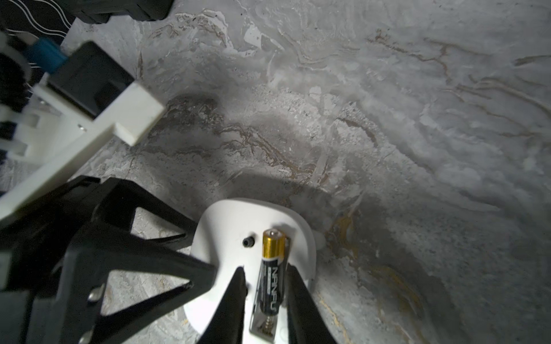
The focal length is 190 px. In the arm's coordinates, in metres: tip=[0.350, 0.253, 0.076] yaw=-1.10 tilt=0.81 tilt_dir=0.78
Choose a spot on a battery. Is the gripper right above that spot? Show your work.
Battery: pixel (271, 277)
Spot straight below the gripper: (274, 273)
Error right in the picture ≈ -0.002 m
Error up in the picture ≈ -0.001 m
Picture right, in the arm's axes = (cos(yaw), sin(yaw)) = (cos(-1.10), sin(-1.10)) = (0.454, -0.891)
Picture up, in the arm's axes = (-sin(yaw), cos(yaw)) = (0.891, 0.454)
Move = error right × picture right + error up × picture up = -0.002 × (0.454, -0.891) + (-0.001) × (0.891, 0.454) = (-0.002, 0.001) m
Target = tip + move = (0.350, 0.253) + (-0.002, 0.001) = (0.348, 0.254) m
Length of the move = √((-0.002)² + 0.001²) = 0.002 m
Lined up (within 0.02 m)? 0.002 < 0.02, so yes
